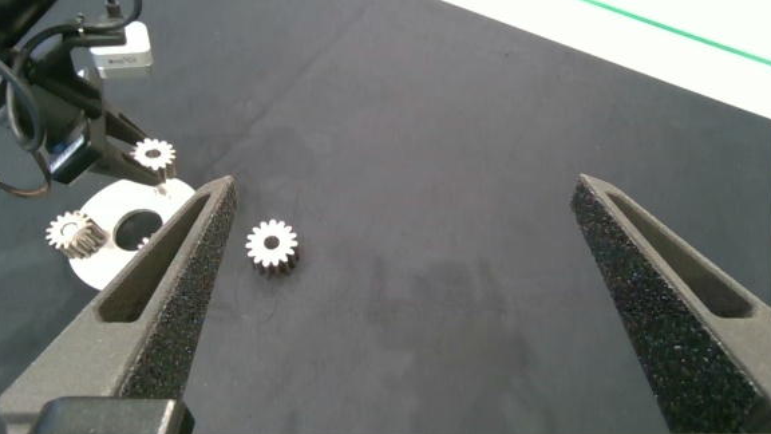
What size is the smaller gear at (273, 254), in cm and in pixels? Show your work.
Physical span ≈ 5.3 cm
Edges: (268, 223), (277, 274)
Span in pixels = √((277 − 268)² + (274 − 223)²) = 52 px
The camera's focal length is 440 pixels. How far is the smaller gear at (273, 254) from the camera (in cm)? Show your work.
Depth = focal length × physical span / span in pixels = 440 × 5.3 / 52 = 44.8 cm
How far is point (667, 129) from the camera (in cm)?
58.0
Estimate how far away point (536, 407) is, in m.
0.393
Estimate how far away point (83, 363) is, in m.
0.069
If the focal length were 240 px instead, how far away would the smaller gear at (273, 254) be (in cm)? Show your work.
Depth = focal length × physical span / span in pixels = 240 × 5.3 / 52 = 24.5 cm
